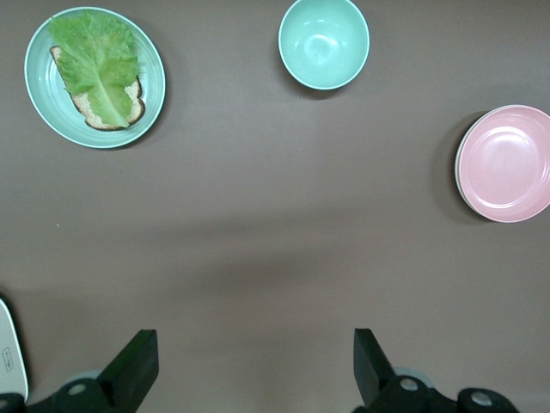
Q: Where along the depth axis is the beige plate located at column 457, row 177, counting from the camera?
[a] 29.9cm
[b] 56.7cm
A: b
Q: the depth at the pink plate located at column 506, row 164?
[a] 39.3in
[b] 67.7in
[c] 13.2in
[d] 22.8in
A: d
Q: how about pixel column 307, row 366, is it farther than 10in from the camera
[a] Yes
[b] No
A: a
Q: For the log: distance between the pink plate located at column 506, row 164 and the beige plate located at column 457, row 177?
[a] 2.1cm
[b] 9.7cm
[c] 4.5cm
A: b
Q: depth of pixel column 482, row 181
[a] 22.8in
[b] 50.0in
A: a
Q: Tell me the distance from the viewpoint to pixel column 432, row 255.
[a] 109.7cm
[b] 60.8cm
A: b
